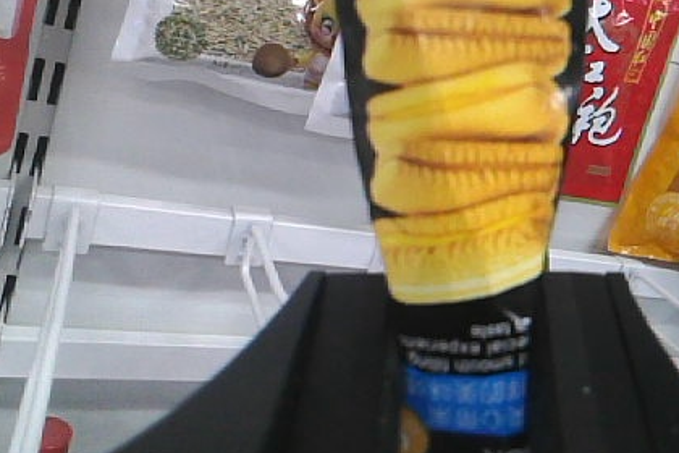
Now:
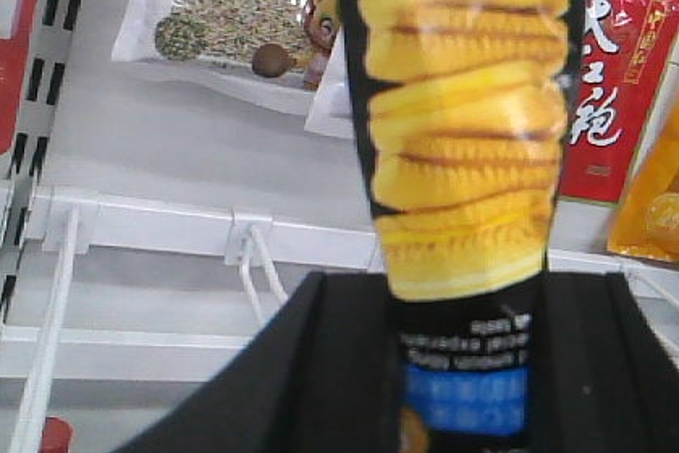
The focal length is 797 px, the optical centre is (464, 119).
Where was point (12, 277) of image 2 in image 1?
[12, 277]
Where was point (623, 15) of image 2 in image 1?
[624, 14]
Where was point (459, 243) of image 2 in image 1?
[460, 247]
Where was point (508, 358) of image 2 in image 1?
[508, 360]
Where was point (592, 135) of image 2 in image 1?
[593, 134]
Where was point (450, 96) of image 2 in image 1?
[450, 98]
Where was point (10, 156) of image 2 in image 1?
[11, 155]
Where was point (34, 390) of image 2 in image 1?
[35, 390]
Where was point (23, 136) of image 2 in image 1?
[24, 136]
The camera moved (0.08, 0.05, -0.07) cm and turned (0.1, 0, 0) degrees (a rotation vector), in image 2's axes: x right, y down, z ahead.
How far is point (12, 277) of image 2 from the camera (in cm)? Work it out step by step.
In image 1: (12, 277)
Lens distortion: small
With the camera's turn undone = (12, 277) rotated by (-0.1, 0, 0) degrees = (12, 278)
Shift in y = 278 − 277 = 1 px, too small to triangulate
Depth ≈ 50.6 cm
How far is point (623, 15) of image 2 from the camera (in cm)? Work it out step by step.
In image 1: (624, 14)
Lens distortion: small
With the camera's turn undone = (624, 14) rotated by (-0.1, 0, 0) degrees = (624, 15)
Shift in x = 624 − 623 = 1 px, too small to triangulate
Depth ≈ 57.8 cm
